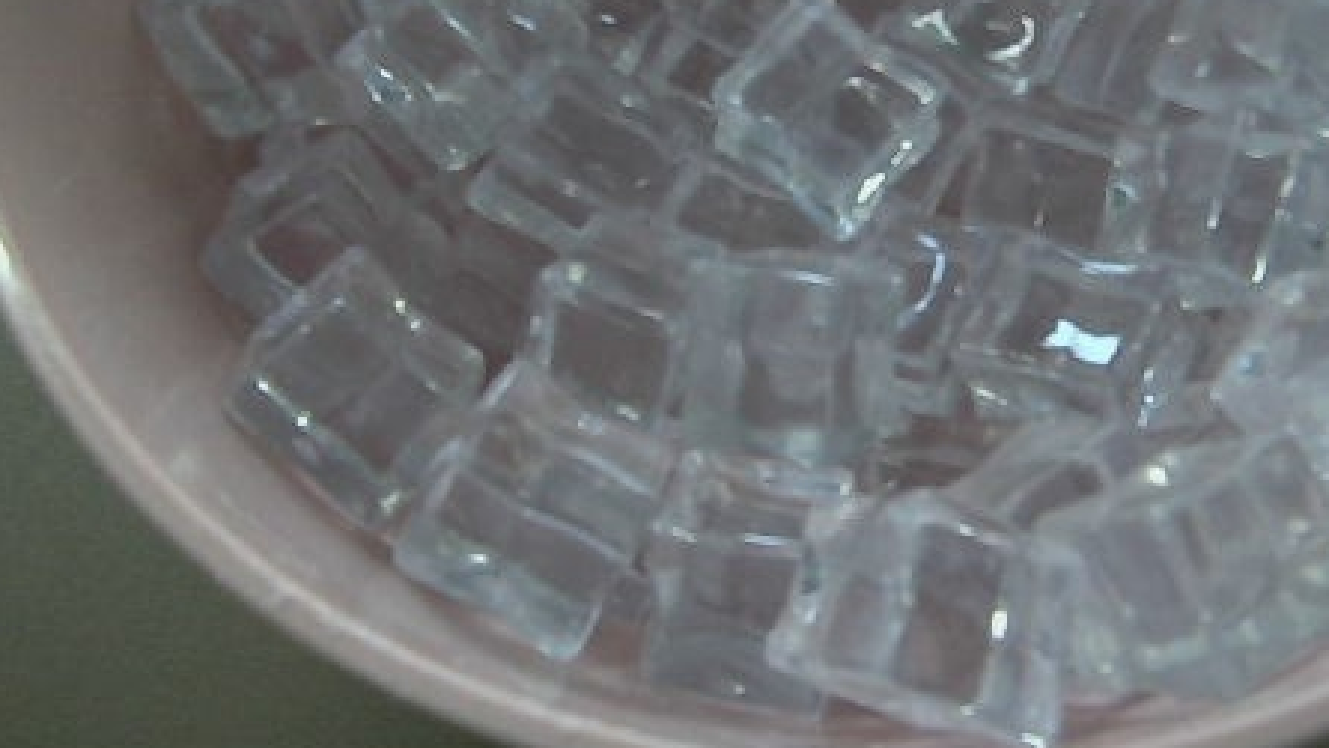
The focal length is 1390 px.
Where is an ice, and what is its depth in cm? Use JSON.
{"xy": [353, 376], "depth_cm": 16.7}
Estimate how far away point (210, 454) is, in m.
0.146
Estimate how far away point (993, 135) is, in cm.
19.3
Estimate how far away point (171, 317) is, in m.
0.164
